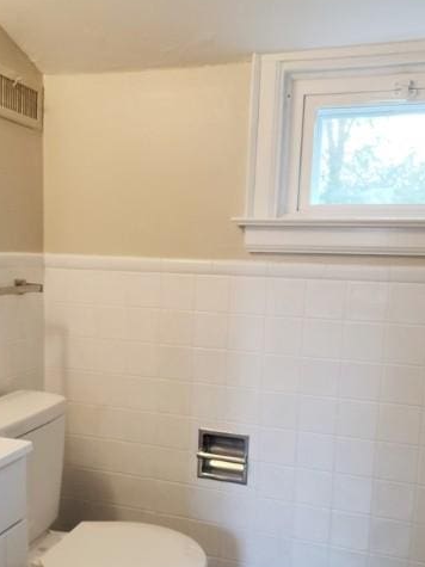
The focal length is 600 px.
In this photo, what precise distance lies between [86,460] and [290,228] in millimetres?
1046

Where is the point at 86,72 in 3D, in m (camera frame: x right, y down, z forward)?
(-0.40, -0.67, 1.97)

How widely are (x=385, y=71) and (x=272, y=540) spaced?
1.42m

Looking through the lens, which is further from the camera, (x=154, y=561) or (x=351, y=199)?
(x=351, y=199)

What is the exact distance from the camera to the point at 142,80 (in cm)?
194

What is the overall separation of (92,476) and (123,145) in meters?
1.12

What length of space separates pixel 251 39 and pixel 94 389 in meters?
1.18

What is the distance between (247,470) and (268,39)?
1.27 metres

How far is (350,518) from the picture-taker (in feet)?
5.83

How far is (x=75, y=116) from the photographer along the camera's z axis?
201 cm

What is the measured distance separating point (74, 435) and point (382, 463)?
1026 millimetres

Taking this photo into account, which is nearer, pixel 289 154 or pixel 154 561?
pixel 154 561

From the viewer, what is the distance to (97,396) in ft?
6.61

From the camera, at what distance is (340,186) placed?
1.85 meters

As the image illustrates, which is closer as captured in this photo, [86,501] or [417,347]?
[417,347]

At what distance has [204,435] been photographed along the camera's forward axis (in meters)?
1.91

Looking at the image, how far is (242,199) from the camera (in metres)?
1.86

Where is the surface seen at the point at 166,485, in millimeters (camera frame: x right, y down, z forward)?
(-153, 674, 1945)

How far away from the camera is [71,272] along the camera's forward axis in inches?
79.8

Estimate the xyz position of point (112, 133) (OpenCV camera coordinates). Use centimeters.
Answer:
(-32, -48, 197)

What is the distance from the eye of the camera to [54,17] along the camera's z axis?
1.79m
